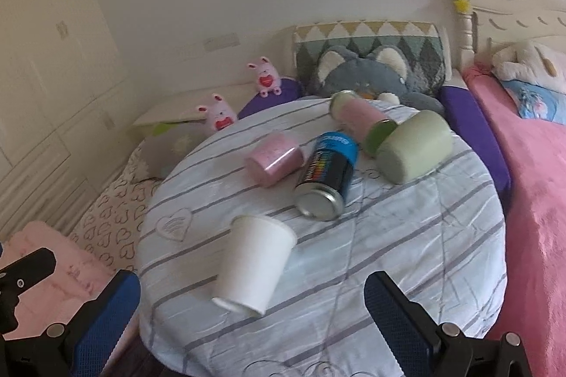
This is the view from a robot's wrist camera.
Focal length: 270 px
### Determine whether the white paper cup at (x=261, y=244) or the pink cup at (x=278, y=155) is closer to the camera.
The white paper cup

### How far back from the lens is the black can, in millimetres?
About 289 millimetres

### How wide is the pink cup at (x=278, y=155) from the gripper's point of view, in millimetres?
About 83 millimetres

